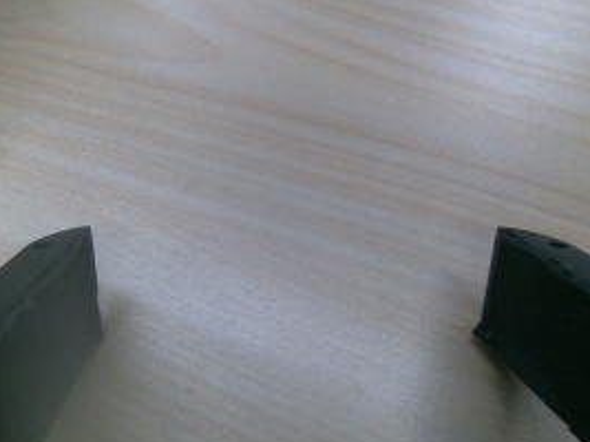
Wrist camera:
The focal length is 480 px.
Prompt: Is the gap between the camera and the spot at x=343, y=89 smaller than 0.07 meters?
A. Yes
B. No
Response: B.

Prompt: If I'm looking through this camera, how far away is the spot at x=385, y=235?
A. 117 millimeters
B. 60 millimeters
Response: A.

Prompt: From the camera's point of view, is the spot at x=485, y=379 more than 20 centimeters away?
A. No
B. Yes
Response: A.

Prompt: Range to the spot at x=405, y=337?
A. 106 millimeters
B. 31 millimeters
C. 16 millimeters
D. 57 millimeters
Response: A.

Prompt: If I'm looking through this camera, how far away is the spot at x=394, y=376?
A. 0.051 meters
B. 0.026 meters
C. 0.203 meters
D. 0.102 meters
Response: D.

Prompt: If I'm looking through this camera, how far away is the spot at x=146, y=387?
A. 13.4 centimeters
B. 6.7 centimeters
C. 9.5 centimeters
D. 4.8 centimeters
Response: C.

